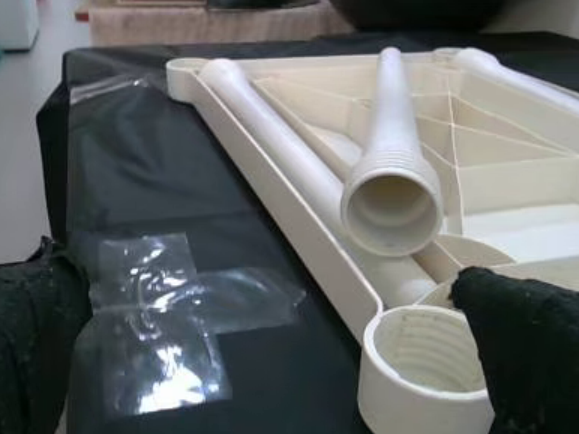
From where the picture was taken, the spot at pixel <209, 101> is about 0.545 m away.
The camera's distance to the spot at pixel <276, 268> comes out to 0.351 m.
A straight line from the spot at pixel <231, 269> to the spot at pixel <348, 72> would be 0.350 m long.
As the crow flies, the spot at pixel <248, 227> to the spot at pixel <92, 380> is 0.158 m.
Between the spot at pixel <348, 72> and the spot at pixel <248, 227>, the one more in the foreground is the spot at pixel <248, 227>.
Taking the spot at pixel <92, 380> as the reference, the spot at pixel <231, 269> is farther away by 0.086 m.
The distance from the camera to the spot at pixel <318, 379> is 0.268 m.
